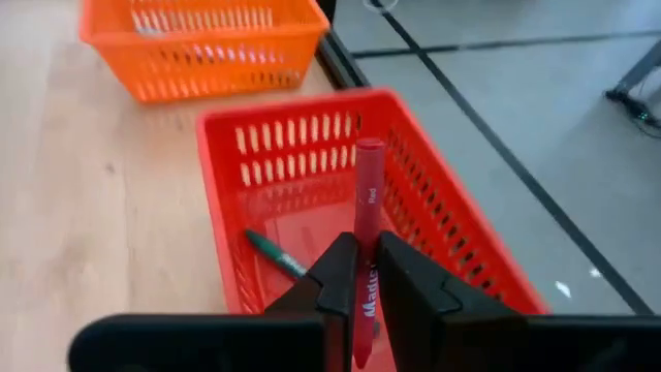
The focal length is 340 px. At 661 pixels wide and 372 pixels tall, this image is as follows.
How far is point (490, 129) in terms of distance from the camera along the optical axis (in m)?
1.65

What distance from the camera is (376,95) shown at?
19.7cm

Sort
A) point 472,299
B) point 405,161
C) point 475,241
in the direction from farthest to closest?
point 405,161
point 475,241
point 472,299

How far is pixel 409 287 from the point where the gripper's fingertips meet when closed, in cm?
3.8

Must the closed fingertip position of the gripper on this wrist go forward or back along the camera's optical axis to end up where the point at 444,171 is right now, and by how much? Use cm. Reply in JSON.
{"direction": "forward", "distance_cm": 5.7}

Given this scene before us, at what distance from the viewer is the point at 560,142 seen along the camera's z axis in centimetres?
166.0

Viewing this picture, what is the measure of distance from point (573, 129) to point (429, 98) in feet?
2.56

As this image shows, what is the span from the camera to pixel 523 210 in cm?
135.3

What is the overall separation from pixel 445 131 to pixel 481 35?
43.95 inches

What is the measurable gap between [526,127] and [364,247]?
6.238 ft

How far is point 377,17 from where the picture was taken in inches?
87.56

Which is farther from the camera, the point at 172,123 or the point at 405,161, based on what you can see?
the point at 172,123

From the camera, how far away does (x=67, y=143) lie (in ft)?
0.71

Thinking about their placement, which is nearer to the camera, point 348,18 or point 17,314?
point 17,314

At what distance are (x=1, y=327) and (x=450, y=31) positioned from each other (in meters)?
2.54

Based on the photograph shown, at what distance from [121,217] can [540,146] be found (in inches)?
72.49

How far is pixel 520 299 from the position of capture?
134 millimetres

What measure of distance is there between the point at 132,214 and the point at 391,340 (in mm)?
169

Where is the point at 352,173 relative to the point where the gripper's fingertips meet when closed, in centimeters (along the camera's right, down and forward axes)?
(0.3, -2.9, 11.8)

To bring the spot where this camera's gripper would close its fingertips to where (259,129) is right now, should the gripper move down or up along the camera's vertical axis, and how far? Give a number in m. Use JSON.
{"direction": "up", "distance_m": 0.050}

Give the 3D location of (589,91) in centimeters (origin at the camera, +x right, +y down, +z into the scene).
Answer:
(154.3, -58.0, 199.0)

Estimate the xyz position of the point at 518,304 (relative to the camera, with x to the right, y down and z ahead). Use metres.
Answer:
(0.076, 0.047, 0.135)

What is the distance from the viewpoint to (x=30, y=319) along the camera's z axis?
15.3cm

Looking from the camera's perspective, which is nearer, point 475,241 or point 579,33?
point 475,241

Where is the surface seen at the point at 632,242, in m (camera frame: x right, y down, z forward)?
(1.205, 0.218, 1.331)

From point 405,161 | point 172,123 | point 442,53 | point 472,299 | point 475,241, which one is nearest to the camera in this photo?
point 472,299

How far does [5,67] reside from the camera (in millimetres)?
247
